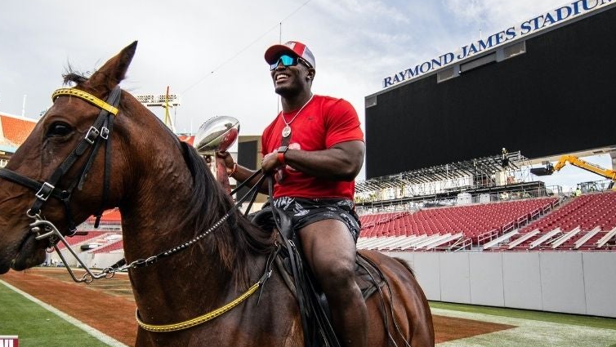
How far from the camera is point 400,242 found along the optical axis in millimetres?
17353

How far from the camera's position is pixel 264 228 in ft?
6.96

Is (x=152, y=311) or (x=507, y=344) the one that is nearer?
(x=152, y=311)

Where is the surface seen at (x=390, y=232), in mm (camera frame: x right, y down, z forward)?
(4438, 3185, 21015)

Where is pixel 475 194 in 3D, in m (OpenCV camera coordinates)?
(10.25, 1.31, 23.65)

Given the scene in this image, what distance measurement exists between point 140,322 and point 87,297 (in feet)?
43.6

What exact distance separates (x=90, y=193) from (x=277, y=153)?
2.52 ft

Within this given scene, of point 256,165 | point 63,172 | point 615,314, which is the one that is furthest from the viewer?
point 256,165

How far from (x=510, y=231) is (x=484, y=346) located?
10.7 metres

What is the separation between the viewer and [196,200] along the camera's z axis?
1.68 metres

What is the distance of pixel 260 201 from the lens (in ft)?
139

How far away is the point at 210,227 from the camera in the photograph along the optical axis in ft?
5.53

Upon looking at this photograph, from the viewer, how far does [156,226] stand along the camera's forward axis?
1.55 meters

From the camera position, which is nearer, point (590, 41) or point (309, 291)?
point (309, 291)

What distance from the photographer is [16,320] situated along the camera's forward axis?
8.51 meters

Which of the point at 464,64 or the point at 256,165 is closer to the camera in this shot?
the point at 464,64

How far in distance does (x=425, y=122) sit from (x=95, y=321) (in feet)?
62.7

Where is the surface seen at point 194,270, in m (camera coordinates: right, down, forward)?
(-0.46, 0.39, 1.59)

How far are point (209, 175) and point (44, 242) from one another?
66 centimetres

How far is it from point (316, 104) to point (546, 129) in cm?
1896

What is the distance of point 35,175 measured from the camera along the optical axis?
1.37 meters

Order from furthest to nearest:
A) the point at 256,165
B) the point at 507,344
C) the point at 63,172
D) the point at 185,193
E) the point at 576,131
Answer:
the point at 256,165 > the point at 576,131 > the point at 507,344 > the point at 185,193 > the point at 63,172

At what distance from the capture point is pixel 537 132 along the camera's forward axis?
1791 centimetres
